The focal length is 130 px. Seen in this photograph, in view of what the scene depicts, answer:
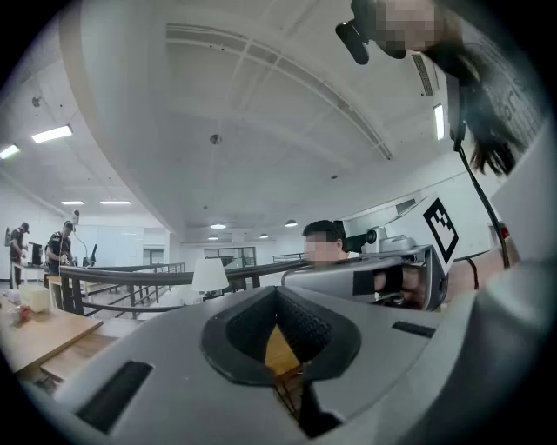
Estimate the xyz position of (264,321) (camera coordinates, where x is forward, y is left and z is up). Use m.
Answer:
(0.086, 0.009, -0.076)

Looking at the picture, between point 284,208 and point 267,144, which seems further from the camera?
point 284,208

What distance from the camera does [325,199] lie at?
5.082m

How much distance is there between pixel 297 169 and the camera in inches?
139.21

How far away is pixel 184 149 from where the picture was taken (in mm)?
2281

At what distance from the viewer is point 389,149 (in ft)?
9.102

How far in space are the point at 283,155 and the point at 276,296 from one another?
3364mm

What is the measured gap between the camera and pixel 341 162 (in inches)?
133.60

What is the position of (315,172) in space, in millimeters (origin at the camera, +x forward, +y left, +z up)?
(3714, -1166, 1489)

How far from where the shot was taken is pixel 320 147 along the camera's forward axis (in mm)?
2877

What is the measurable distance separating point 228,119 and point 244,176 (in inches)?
64.62

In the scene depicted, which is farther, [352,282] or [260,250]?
[260,250]

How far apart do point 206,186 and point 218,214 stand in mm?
1754

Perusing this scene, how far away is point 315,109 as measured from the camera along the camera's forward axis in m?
1.971

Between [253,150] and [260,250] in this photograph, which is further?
[260,250]

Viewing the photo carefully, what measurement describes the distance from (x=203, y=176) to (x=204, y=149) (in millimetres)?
863

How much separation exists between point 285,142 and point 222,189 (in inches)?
89.83

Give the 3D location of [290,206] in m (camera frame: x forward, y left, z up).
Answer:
(5.384, -0.568, 0.651)

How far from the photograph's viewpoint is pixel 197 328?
49mm

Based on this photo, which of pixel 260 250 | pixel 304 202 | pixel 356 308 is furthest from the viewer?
pixel 260 250

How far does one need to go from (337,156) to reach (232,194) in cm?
332.6

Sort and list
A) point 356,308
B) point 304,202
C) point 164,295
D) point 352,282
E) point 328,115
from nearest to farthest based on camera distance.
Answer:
point 356,308 < point 352,282 < point 328,115 < point 164,295 < point 304,202

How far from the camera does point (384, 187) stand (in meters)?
3.725
